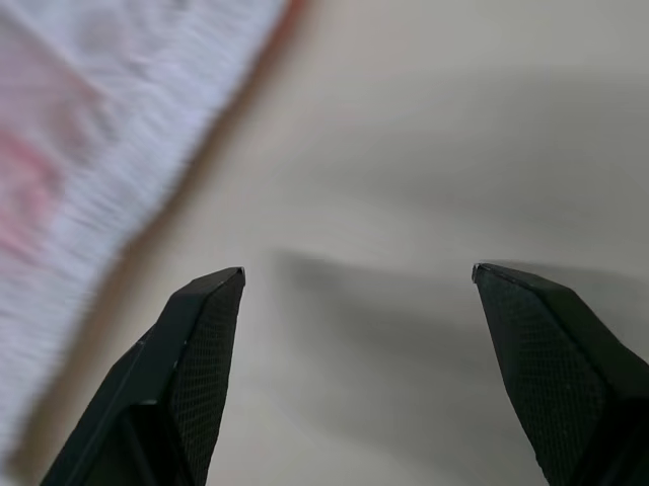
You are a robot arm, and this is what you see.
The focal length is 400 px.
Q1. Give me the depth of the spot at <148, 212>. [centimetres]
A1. 11.9 centimetres or so.

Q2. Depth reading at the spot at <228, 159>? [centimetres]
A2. 12.2 centimetres or so.

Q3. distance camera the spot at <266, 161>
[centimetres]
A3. It's 12.1 centimetres away.

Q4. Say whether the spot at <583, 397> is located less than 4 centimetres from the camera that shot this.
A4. No

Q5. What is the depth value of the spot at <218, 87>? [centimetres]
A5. Maybe 11.6 centimetres.

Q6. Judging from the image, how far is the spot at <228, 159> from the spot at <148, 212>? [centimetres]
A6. roughly 2.9 centimetres

